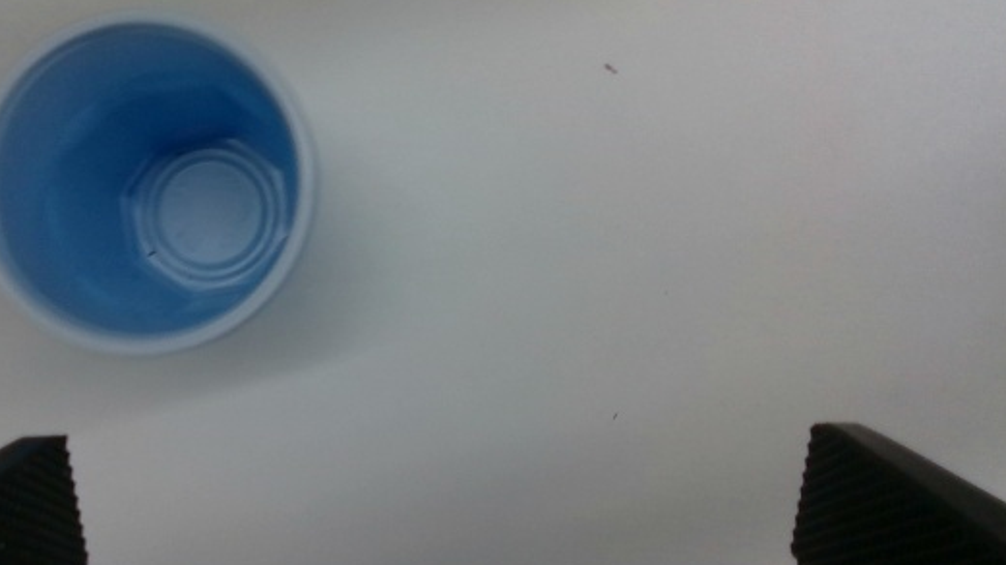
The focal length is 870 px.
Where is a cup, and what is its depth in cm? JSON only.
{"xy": [146, 161], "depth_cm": 25.1}
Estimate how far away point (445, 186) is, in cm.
26.8
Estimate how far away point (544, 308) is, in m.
0.27
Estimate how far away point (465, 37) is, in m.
0.27
